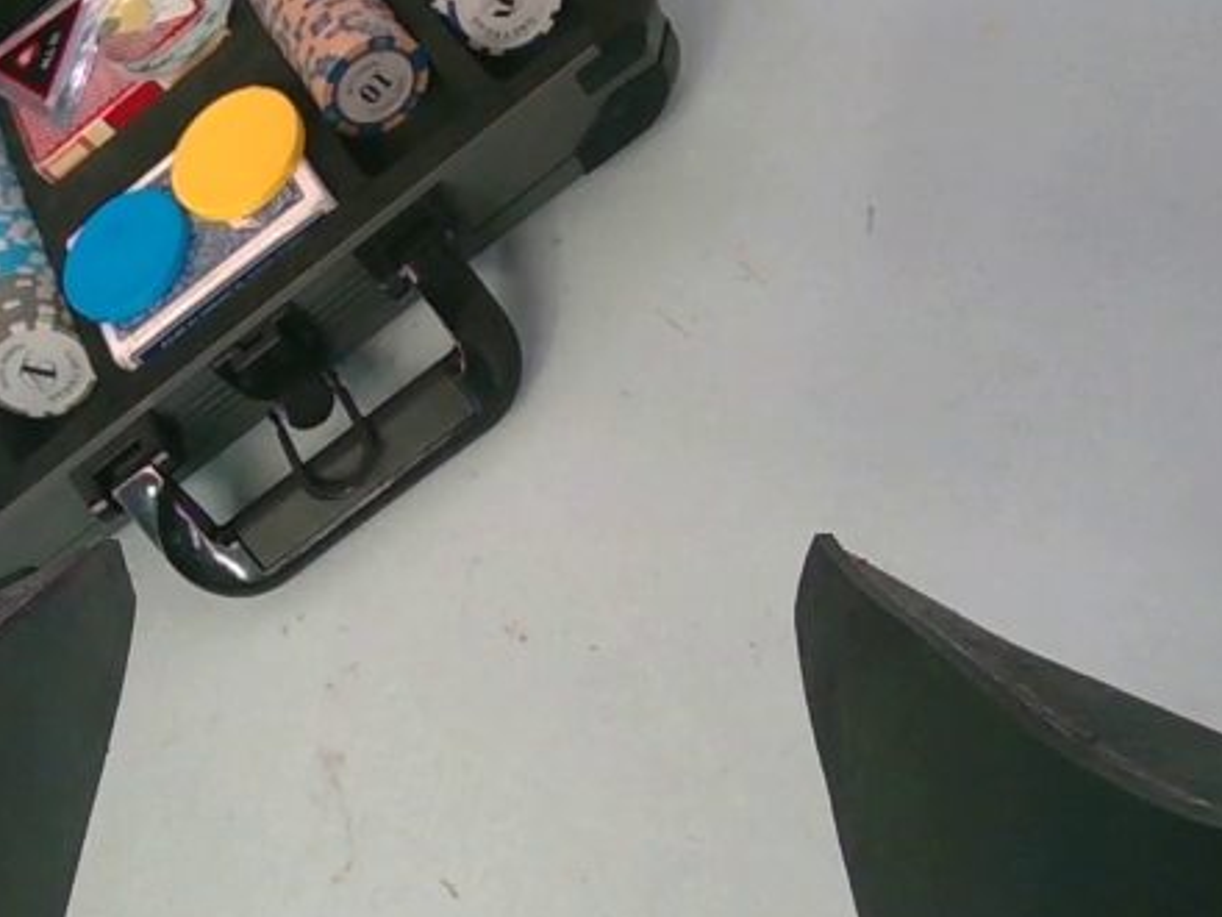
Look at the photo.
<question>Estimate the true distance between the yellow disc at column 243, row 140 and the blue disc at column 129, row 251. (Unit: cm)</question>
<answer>5.4</answer>
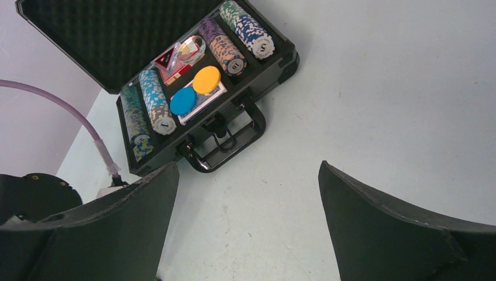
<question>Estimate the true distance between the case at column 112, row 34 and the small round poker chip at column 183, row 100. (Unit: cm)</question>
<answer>22.0</answer>
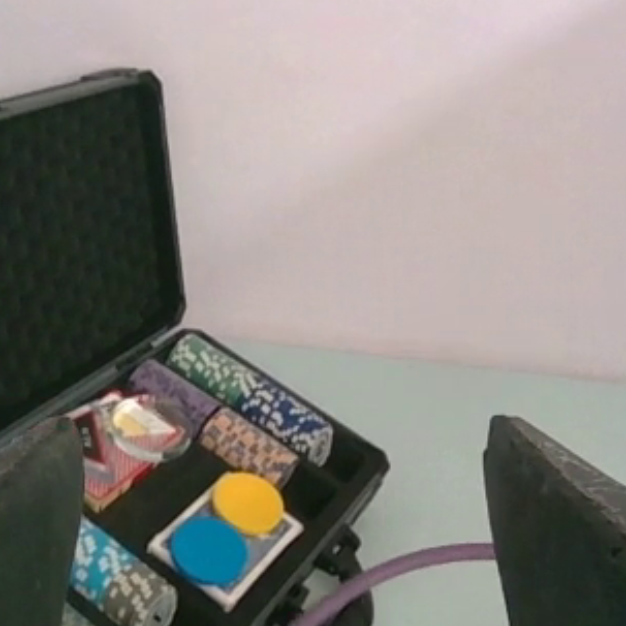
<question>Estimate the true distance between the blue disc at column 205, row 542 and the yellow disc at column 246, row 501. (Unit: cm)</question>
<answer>4.8</answer>
